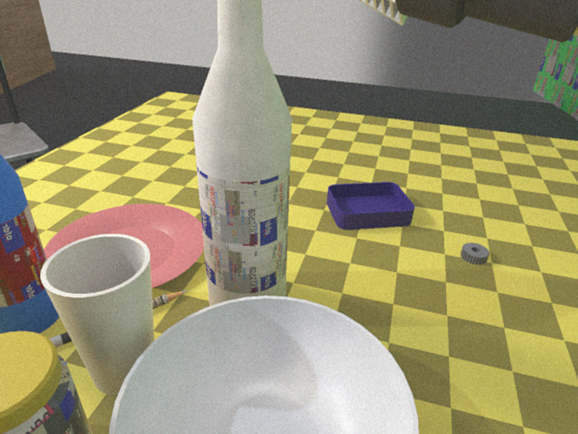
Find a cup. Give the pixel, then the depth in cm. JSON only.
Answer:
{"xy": [107, 314], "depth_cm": 27.9}

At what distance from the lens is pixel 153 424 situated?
28.5 cm

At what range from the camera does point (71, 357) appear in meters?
0.36

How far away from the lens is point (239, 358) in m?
0.34

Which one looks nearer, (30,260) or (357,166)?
(30,260)

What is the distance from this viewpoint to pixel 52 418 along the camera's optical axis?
0.23 metres

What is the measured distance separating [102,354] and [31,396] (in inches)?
3.16

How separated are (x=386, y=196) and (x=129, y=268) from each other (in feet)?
1.27

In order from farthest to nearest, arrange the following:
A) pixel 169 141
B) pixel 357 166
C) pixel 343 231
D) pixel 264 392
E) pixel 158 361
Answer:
1. pixel 169 141
2. pixel 357 166
3. pixel 343 231
4. pixel 264 392
5. pixel 158 361

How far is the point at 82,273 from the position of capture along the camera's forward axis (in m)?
0.32

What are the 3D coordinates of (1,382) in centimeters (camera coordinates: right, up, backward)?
(-15.1, -8.7, -22.5)

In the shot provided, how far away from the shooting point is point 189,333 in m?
0.33

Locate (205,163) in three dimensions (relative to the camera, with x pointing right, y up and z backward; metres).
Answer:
(-0.063, 0.040, -0.321)

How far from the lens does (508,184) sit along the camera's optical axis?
25.97 inches

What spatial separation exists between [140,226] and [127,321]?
24.9cm

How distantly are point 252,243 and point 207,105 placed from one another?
11.4 cm

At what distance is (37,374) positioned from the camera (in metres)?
0.23

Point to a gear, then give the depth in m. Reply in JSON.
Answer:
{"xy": [474, 253], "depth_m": 0.486}

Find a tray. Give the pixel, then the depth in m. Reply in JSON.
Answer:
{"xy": [368, 202], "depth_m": 0.592}
